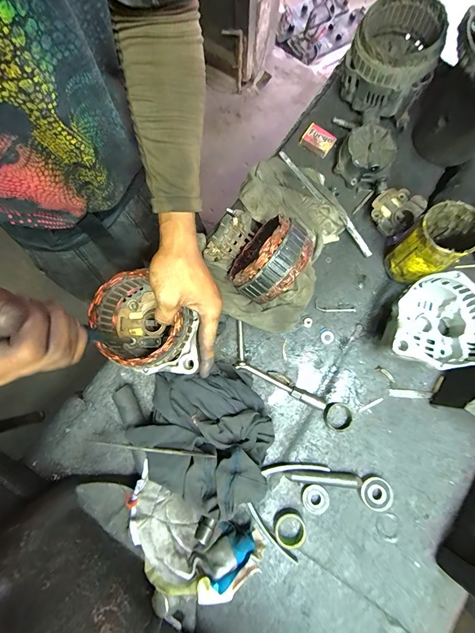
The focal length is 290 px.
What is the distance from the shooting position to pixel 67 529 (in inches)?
12.19

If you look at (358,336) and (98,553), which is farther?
(358,336)

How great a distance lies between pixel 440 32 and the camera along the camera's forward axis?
437 mm

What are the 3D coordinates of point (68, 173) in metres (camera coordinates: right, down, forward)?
(-0.178, -0.151, 0.304)

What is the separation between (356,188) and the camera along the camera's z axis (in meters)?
0.503

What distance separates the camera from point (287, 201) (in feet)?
1.557

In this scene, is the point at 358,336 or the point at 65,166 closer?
the point at 65,166

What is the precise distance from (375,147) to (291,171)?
133 mm

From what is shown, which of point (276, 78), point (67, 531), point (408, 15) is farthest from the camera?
point (276, 78)

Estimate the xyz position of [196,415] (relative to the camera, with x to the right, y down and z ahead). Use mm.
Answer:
(-52, 126, 367)

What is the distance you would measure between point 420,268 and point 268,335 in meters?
0.233

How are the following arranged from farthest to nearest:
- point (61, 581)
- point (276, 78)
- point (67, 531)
point (276, 78)
point (67, 531)
point (61, 581)

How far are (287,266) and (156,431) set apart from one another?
25.6 centimetres

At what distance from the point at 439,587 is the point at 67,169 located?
670mm

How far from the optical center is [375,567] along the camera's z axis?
38.3cm

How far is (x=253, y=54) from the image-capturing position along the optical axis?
1.402 metres

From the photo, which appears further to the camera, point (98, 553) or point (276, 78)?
point (276, 78)

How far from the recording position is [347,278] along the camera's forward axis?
0.463 metres

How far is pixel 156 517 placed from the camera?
1.029ft

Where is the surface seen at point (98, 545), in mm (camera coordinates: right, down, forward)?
(-154, 254, 320)

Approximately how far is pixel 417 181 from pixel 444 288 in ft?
0.729

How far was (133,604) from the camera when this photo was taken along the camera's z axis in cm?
28.5

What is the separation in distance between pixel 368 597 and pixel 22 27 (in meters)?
0.651
